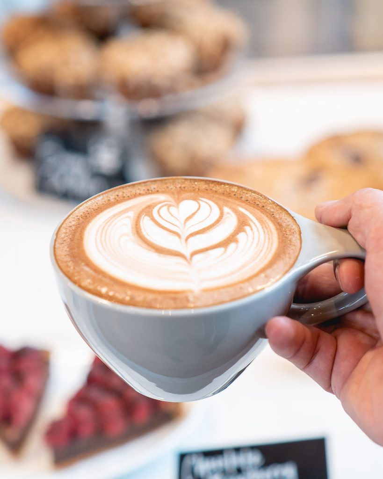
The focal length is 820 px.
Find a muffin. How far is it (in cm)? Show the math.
Pixel: (148, 63)
Edges: (99, 67), (195, 61)
Size in the image = √((195 − 99)² + (67 − 61)²) = 96 px
Physical size ≈ 7.6 cm
Distance from the camera = focal length × physical size ÷ size in the image = 820 × 7.6 ÷ 96 = 64.9 cm
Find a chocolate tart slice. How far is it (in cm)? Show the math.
Pixel: (104, 417)
Edges: (45, 440), (177, 403)
Size in the image = √((177 − 45)² + (440 − 403)²) = 137 px
Physical size ≈ 8.3 cm
Distance from the camera = focal length × physical size ÷ size in the image = 820 × 8.3 ÷ 137 = 49.7 cm
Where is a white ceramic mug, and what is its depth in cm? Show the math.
Pixel: (204, 331)
Edges: (98, 355), (364, 257)
Size in the image = √((364 − 98)² + (355 − 257)²) = 283 px
Physical size ≈ 11.9 cm
Distance from the camera = focal length × physical size ÷ size in the image = 820 × 11.9 ÷ 283 = 34.5 cm
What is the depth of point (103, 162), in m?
0.62
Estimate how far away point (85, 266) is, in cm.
34.7
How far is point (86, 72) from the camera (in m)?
0.65
